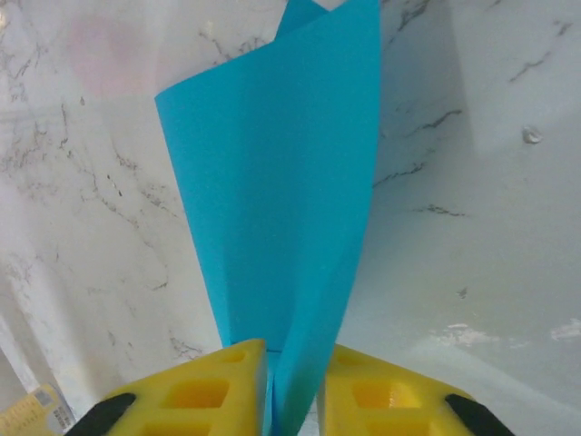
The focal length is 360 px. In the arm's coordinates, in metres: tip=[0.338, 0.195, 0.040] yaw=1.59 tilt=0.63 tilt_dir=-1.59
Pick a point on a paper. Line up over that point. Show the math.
Paper: at (273, 182)
Where the gripper would land: (346, 304)
Gap right in the picture: about -0.022 m
Gap up in the picture: about 0.039 m
Picture right, in the arm's axes = (cos(yaw), sin(yaw)) = (cos(1.59), sin(1.59)) = (-0.019, 1.000)
Picture up, in the arm's axes = (-sin(yaw), cos(yaw)) = (-1.000, -0.019)
Move = gap right * picture right + gap up * picture up = -0.022 * (-0.019, 1.000) + 0.039 * (-1.000, -0.019) = (-0.039, -0.023) m
Goal = tip + move = (0.338, 0.195) + (-0.039, -0.023) = (0.299, 0.172) m
Distance to move = sqrt((-0.039)^2 + (-0.023)^2) = 0.045 m
Already lined up (within 0.02 m)? 0.045 >= 0.02, so no
